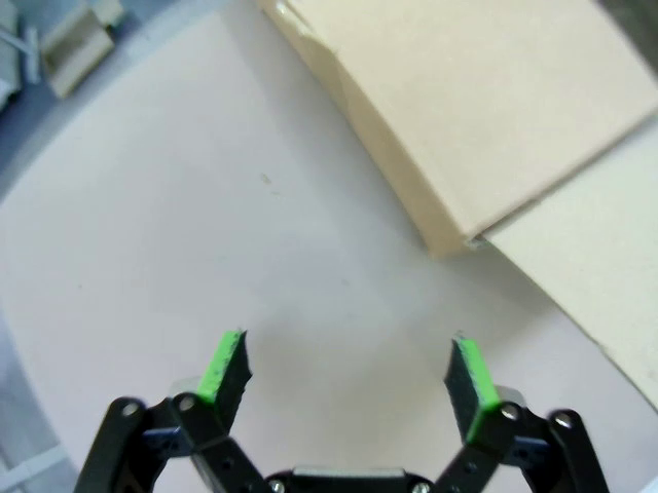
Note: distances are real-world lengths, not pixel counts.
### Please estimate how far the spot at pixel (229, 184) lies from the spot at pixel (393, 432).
I get 21.2 centimetres.

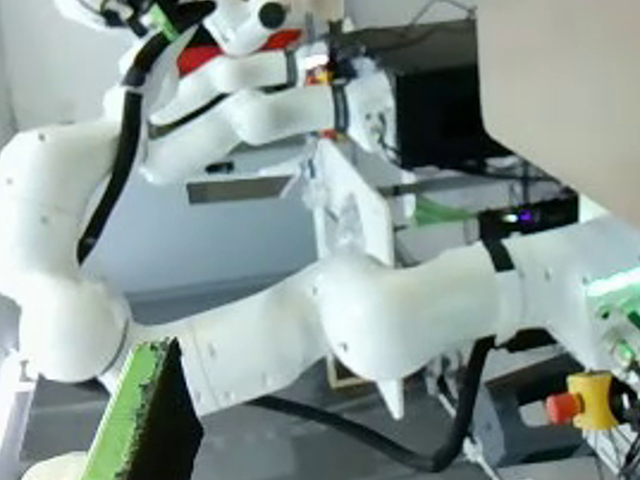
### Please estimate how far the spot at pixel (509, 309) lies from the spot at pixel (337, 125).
I get 133.2 centimetres.

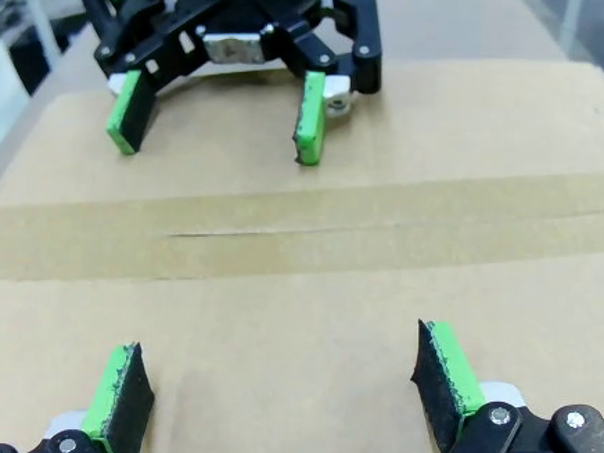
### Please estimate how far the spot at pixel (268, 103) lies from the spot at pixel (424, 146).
I get 8.7 centimetres.

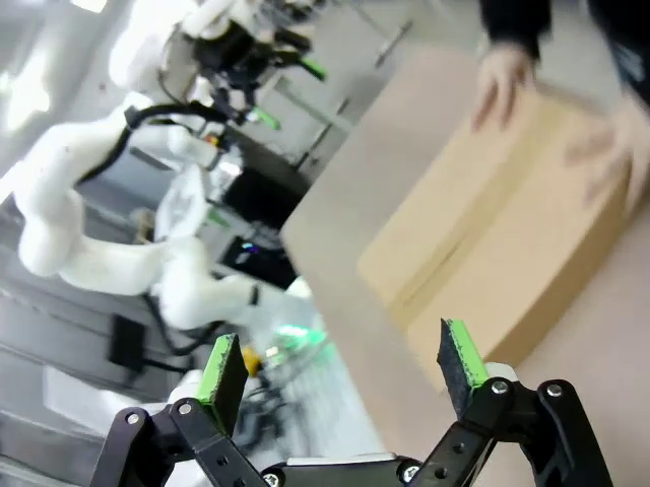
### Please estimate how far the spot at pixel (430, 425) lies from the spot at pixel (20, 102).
I get 378.6 centimetres.

